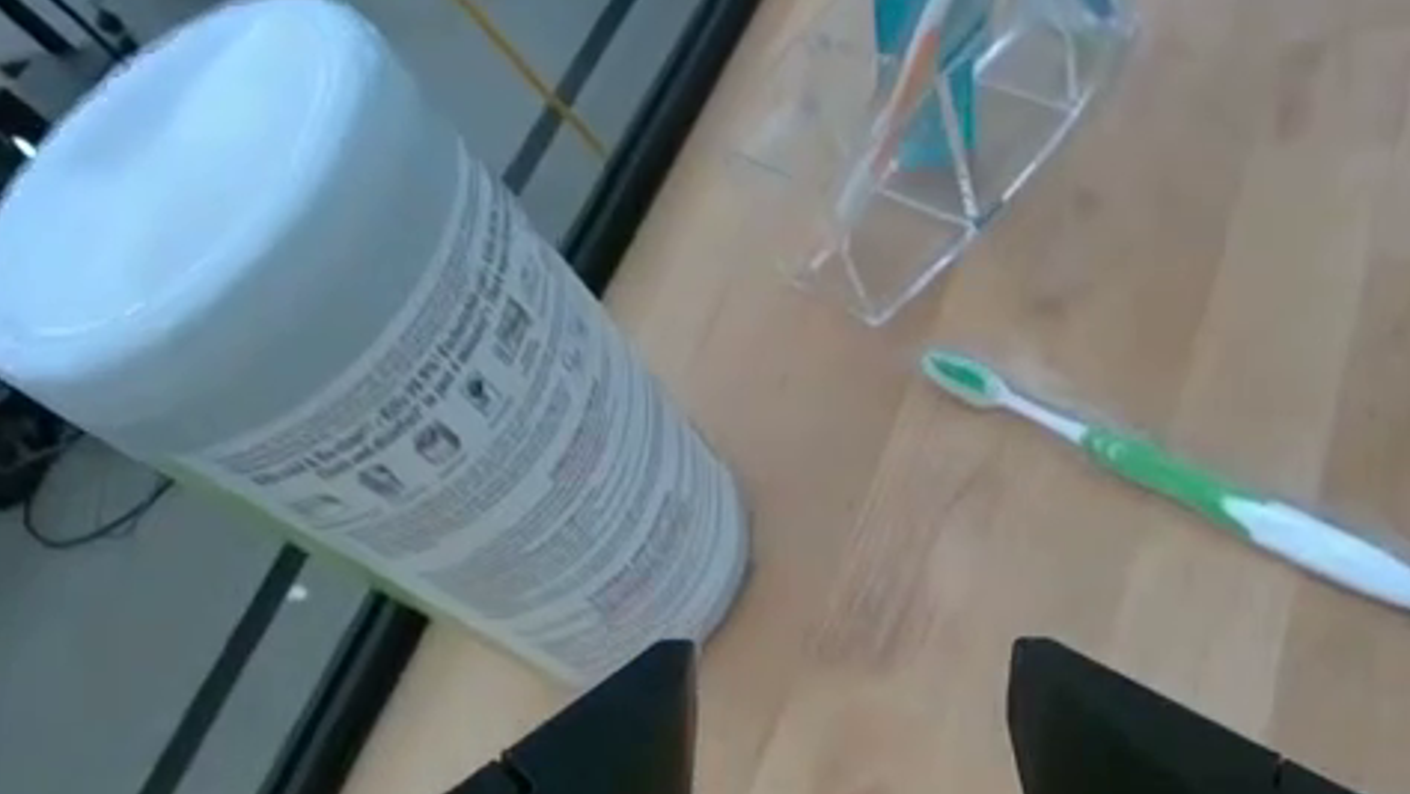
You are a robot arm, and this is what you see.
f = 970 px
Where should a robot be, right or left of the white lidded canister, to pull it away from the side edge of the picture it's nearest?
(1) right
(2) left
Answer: (1) right
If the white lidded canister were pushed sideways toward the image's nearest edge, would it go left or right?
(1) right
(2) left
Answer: (2) left
